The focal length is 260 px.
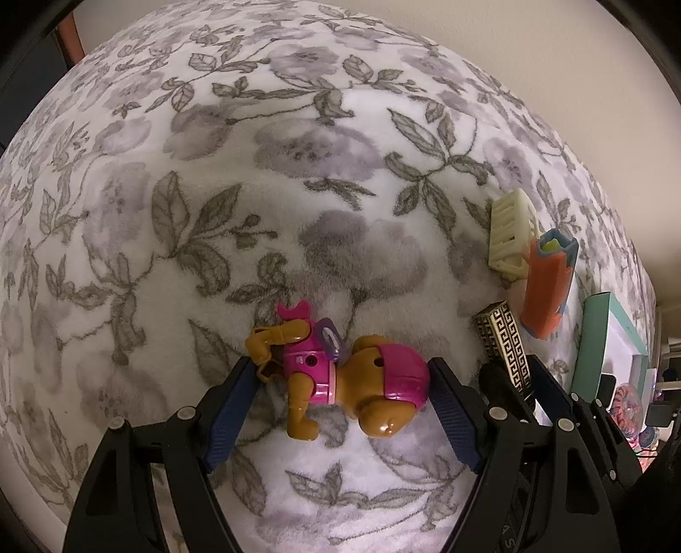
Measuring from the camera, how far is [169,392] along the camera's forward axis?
10.7 cm

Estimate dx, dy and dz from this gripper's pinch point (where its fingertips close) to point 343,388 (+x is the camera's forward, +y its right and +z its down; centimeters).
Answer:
(-2.7, 0.2, 0.5)

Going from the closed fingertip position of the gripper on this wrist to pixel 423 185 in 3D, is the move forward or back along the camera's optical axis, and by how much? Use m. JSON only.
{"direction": "forward", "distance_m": 0.021}

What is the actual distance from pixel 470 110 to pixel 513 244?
0.503ft

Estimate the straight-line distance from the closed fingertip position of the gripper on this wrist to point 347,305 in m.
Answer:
0.03

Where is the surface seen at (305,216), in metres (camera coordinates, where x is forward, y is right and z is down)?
(0.134, -0.018, -0.040)

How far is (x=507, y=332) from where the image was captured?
0.421ft

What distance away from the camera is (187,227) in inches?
4.80

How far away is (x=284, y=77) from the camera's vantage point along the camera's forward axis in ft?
0.50

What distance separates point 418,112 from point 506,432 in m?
0.21

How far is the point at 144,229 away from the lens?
0.384 ft

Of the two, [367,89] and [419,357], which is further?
[367,89]

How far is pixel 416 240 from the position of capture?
0.470 ft

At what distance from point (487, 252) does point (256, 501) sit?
0.21 meters

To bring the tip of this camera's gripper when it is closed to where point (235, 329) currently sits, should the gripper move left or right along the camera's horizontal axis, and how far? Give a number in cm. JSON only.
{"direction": "left", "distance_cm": 5.0}

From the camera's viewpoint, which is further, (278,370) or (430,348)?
(430,348)

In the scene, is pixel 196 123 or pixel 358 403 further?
pixel 196 123

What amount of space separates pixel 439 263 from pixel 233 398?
126 millimetres

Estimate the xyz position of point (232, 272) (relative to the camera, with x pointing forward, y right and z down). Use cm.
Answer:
(12.3, -5.4, -1.0)

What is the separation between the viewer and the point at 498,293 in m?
0.15

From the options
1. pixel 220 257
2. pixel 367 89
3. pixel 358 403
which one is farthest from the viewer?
pixel 367 89

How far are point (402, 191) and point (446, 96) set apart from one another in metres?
0.14

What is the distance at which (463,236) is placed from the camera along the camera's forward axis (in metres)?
0.15

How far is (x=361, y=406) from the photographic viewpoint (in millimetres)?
100

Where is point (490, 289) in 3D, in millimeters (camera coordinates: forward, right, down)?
(148, 97, -2)

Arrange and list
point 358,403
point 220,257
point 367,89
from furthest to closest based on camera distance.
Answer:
point 367,89
point 220,257
point 358,403

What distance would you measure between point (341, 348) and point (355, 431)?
51 mm
